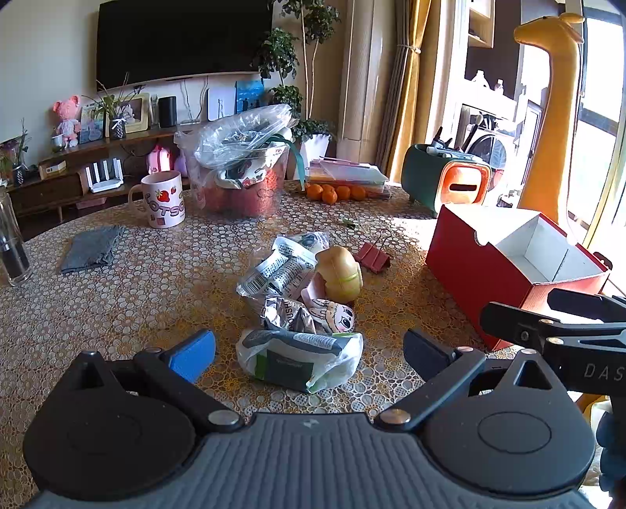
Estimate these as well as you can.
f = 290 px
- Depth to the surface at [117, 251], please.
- about 444 millimeters
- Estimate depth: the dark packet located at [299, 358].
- about 245 millimeters
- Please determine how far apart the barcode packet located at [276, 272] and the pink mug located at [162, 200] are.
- about 295 millimeters
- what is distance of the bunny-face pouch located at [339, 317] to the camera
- about 319 millimeters
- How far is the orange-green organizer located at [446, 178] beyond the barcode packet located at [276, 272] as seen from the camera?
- about 219 millimeters
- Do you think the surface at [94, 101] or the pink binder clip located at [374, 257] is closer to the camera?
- the pink binder clip located at [374, 257]
